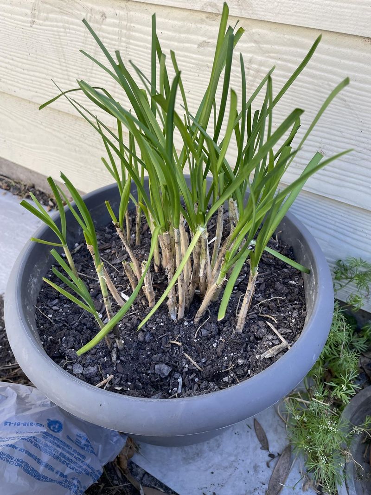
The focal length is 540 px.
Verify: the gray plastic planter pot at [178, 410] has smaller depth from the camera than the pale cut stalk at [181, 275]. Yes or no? yes
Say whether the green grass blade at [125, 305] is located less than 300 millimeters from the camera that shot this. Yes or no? no
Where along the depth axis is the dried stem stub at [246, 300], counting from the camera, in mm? I'd say 659 millimeters.
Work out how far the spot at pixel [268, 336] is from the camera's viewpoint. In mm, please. 683 millimeters or so.
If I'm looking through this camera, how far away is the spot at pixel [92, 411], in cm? 57.3 centimeters, roughly.
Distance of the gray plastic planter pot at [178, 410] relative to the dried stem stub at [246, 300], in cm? Around 16.5 centimeters, point to point.
